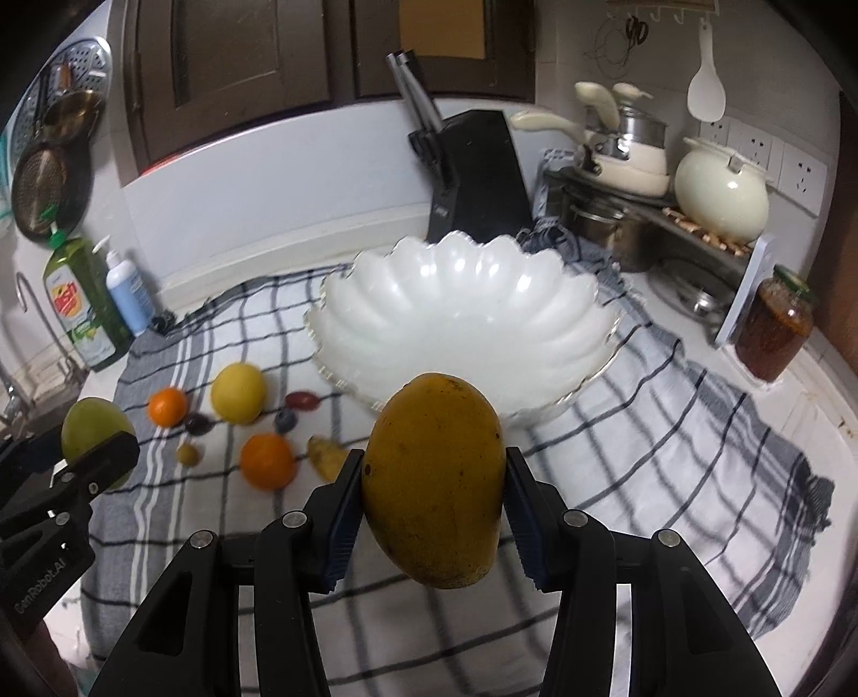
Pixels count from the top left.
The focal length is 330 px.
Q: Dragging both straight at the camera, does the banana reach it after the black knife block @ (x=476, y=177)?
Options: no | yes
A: no
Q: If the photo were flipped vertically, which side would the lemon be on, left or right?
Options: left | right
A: left
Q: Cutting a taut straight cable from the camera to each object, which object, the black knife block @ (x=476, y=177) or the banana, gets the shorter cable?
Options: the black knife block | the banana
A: the banana
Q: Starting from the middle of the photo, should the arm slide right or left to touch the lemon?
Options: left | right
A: left
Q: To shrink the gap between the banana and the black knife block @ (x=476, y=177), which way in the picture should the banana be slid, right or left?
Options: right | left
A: right
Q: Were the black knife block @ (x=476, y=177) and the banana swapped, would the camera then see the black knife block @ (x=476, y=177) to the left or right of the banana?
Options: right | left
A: left
